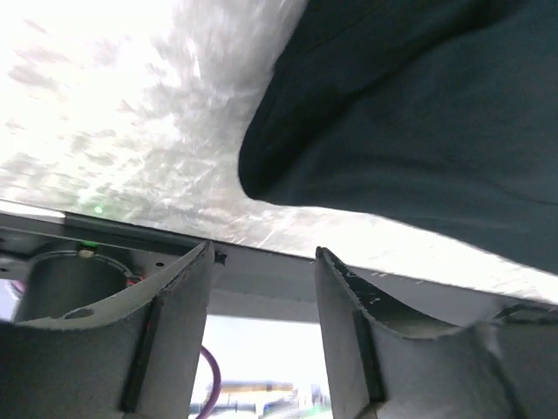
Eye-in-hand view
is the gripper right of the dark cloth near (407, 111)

no

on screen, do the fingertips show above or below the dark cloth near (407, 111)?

below

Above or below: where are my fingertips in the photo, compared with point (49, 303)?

above

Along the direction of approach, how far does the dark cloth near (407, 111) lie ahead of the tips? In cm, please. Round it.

8

